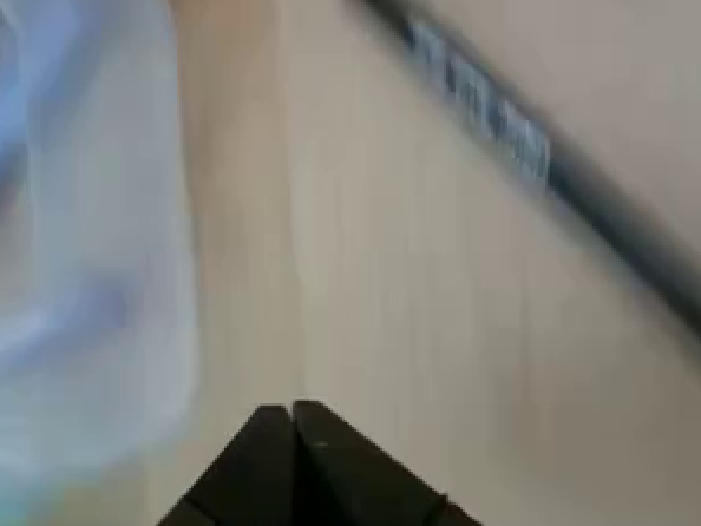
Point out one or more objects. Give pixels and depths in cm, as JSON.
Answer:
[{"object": "pencil", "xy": [640, 251], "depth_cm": 12.4}]

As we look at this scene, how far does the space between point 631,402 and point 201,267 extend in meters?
0.085

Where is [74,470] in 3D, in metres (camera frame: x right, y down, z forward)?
(-0.067, 0.050, 0.175)

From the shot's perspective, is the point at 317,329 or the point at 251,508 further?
the point at 317,329

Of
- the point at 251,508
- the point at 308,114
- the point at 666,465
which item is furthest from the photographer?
the point at 308,114

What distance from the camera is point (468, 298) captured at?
0.442ft

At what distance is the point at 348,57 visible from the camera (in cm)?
14.7

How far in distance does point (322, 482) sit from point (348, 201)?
0.239ft

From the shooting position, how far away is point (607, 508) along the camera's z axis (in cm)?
12.3

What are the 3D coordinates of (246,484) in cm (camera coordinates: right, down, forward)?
(-1.1, 2.2, 7.5)

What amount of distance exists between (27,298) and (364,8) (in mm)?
108

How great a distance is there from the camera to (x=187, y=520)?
67mm

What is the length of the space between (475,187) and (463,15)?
0.030 meters

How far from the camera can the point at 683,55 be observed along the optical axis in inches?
4.85

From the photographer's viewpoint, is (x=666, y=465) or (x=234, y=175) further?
(x=234, y=175)

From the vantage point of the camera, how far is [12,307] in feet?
0.614

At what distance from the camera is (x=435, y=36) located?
0.140 metres

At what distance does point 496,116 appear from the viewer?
0.135m
